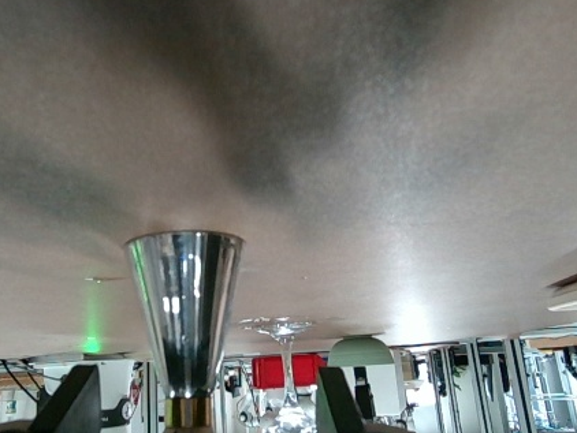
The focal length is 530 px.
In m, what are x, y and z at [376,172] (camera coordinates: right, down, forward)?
(0.020, -0.010, 0.122)

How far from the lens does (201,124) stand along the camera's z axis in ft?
0.293

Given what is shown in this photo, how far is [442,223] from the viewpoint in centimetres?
17.5

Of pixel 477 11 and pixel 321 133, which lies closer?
pixel 477 11

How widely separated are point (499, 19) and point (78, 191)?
0.089 m

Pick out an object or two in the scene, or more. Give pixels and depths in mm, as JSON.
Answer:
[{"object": "silver jigger", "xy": [185, 287], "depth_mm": 162}]

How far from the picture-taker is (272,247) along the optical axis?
193mm

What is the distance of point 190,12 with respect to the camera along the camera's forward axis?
0.061m

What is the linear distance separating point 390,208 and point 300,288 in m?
0.157

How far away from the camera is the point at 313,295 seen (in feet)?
1.121

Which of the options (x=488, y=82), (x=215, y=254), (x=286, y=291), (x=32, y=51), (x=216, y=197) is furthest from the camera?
(x=286, y=291)

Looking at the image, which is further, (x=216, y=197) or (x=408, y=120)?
(x=216, y=197)

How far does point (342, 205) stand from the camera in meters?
0.145

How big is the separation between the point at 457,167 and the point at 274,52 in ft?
0.219

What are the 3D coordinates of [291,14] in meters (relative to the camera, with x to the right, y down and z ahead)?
(0.000, -0.024, 0.063)

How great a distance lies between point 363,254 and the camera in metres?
0.218

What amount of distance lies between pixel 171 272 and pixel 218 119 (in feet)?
0.278

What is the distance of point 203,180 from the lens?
11.7 centimetres
